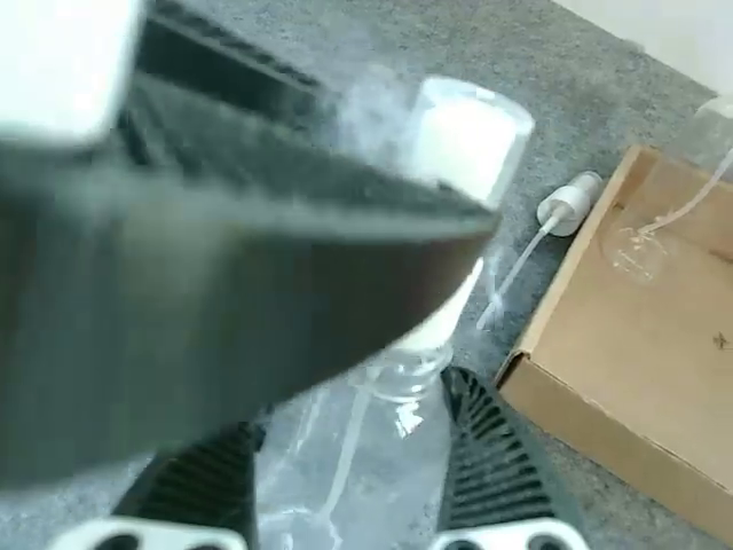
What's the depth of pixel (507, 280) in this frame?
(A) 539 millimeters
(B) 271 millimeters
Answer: (B)
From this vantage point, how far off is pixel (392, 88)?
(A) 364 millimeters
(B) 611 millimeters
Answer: (A)
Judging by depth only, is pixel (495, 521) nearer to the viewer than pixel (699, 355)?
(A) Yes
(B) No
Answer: (A)
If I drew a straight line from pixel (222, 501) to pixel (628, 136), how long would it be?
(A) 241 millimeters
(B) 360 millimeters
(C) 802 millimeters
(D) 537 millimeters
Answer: (B)
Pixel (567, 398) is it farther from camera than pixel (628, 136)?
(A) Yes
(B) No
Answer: (B)
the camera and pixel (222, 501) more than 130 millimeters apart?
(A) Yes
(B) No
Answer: (B)
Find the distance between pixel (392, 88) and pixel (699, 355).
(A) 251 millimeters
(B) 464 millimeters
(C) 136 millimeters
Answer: (A)
